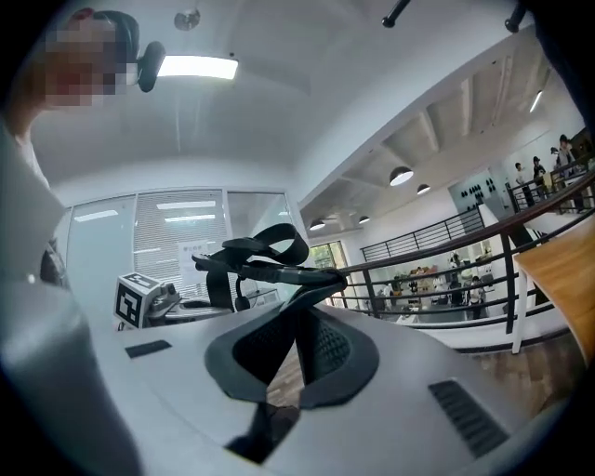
what's the real distance the point at column 361, row 249 to the point at column 408, row 224
Give it in m. No need to be exact.
Answer:
2.5 metres.
Which sits closer to the camera, the point at column 238, row 126 or the point at column 408, row 224, in this frame?
Answer:
The point at column 238, row 126.
Q: distance between the point at column 347, row 124 and the point at column 231, row 224? Give it in m. No need to be exact.
Answer:
1.8 metres.
What's the as-the-crow-flies distance from the point at column 238, row 126 to the point at column 292, row 131? Give it in m. No need to be exact.
Answer:
0.9 metres.
What is the distance between the camera and the point at column 347, row 124? Give it in m. No need to be exact.
Answer:
1.3 metres.
Compute the depth of the point at column 231, row 224 in camera coordinates. Give it in m. No need to be exact.
Answer:
1.7 metres.
The point at column 292, row 131 is less than 4.4 metres from camera, true? Reply YES or NO.
Answer:
YES.
How far off is the point at column 361, row 249 from whoever took this picture? Give it in m. No need to be exact.
Answer:
6.6 metres.
